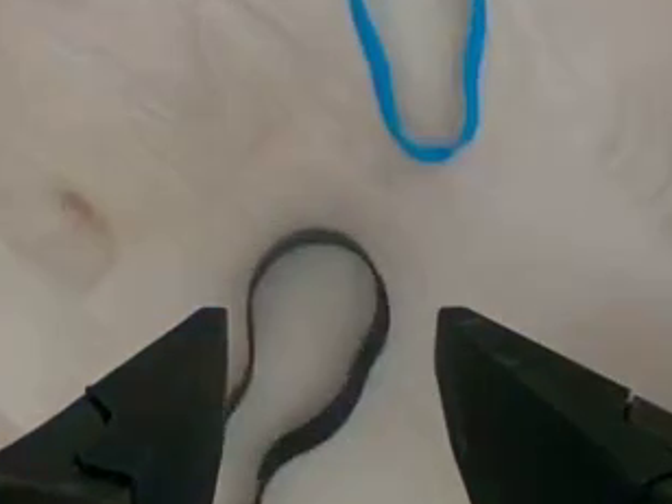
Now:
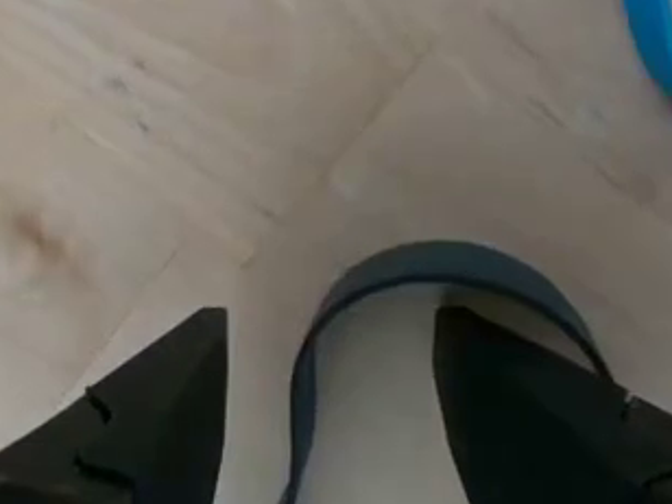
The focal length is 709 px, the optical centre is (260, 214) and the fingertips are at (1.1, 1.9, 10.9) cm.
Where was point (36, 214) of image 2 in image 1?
[78, 192]
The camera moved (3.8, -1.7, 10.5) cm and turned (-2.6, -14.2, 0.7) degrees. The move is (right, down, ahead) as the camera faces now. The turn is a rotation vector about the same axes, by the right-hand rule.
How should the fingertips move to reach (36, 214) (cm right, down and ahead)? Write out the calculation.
In image 1: (78, 192)
Lens distortion: small
Without the rotation = (78, 192) rotated by (2.6, 14.2, -0.7) degrees = (257, 162)
Parallax in x = 257 - 36 = 221 px
Pixels from centre = 257 - 260 = -3 px
Depth = (focal length * move right - pixels from centre * move ahead) / parallax = (709 * 3.8 - (-3) * 10.5) / 221 = (2694.2 - (-31.5)) / 221 = 2725.7 / 221 = 12.3 cm
Right of the camera = (x - centre x) * depth / focal length = (36 - 260) * 12.3 / 709 = -3.9 cm
Down from the camera = (y - centre y) * depth / focal length = (214 - 214) * 12.3 / 709 = 0.0 cm
Offset = (right, down, depth) - fingertips = (-3.9, 0.0, 12.3) - (1.1, 1.9, 10.9) = (-5.0, -1.9, 1.4) cm
Between the fingers? no
